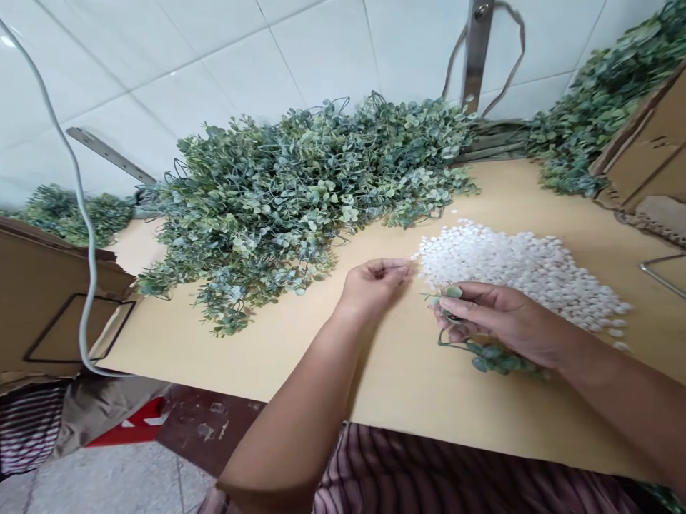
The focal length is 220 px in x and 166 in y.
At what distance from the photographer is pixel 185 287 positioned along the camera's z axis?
49.5 cm

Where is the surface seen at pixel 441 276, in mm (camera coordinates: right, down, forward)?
(130, 35, 291)

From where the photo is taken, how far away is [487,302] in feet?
0.636

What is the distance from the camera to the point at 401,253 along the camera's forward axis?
344 mm

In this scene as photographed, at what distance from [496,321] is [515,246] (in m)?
0.178

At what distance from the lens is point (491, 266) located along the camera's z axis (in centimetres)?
27.1

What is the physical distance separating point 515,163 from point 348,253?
1.248 ft

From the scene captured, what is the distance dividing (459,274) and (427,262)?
0.157 ft

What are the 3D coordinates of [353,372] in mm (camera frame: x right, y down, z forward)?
(11, 157, 229)

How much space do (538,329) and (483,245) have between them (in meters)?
0.168

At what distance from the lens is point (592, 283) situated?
0.233 metres

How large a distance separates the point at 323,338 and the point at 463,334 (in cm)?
13.6

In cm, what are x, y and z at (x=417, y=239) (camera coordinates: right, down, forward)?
(11.9, -3.8, 35.3)

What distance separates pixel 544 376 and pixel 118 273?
0.766 metres

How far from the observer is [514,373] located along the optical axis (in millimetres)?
206

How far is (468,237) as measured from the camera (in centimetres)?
32.0

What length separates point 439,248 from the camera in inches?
12.67

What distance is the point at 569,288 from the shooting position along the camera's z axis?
0.235 meters
